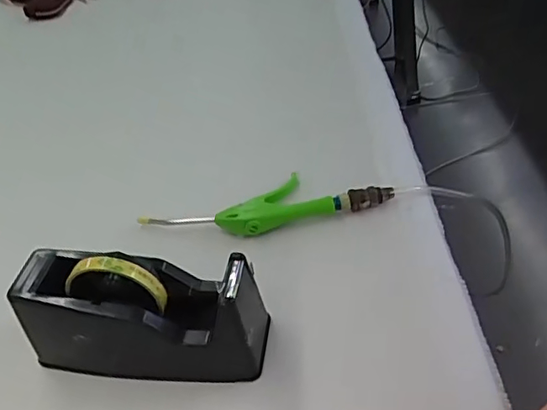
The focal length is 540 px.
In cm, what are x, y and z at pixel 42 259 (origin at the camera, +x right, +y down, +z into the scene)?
(-19.4, 4.6, 45.2)

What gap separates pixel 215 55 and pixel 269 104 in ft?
0.539

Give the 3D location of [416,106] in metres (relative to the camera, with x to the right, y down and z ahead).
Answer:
(0.559, -0.386, 2.117)

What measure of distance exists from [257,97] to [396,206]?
0.679 m

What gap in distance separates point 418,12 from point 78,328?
2.102 m

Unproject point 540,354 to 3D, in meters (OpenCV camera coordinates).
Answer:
(0.629, 0.351, 1.272)

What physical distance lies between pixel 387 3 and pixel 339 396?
1.692 metres

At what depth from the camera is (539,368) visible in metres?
1.257

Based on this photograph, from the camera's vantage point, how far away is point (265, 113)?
4.095ft

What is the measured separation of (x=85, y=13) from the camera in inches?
43.85

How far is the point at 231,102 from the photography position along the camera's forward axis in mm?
1194

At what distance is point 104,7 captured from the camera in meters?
1.108

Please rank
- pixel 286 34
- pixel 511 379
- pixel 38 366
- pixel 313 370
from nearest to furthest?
pixel 38 366, pixel 313 370, pixel 286 34, pixel 511 379

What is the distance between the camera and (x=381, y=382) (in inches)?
20.77

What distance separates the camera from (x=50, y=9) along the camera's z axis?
107.1cm

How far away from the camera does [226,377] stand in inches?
17.73

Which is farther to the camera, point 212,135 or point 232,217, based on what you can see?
point 212,135

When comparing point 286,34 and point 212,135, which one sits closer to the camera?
point 286,34

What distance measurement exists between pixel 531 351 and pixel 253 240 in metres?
1.003

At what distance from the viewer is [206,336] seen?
0.428 metres

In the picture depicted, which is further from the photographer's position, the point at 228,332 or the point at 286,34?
the point at 286,34

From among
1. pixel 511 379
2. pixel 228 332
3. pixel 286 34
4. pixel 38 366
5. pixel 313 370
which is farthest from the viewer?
pixel 511 379

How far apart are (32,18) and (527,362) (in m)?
1.338
